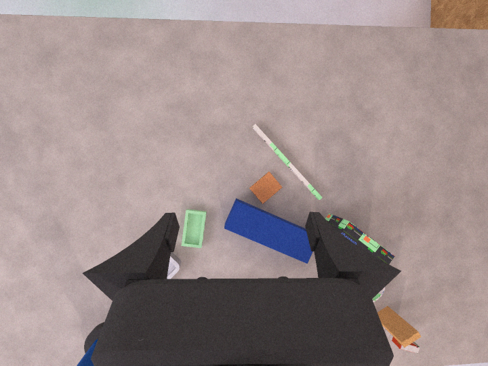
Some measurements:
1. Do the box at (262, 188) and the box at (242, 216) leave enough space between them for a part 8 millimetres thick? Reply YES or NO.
YES.
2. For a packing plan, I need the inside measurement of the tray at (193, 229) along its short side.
31 millimetres.
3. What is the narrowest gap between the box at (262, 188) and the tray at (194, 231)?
108 millimetres.
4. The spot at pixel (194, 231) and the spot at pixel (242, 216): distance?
119 millimetres.
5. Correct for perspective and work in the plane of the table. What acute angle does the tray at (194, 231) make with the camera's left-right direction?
82°.
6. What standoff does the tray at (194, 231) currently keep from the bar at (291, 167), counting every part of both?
201 millimetres.
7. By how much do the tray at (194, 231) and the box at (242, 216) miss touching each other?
43 millimetres.
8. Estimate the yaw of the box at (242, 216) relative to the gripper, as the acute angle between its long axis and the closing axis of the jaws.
24°.
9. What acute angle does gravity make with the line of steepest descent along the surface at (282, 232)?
90°.
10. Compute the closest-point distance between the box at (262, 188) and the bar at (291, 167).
39 millimetres.
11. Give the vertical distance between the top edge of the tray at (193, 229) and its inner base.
8 millimetres.
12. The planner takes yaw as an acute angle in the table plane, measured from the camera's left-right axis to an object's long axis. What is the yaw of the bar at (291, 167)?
47°.
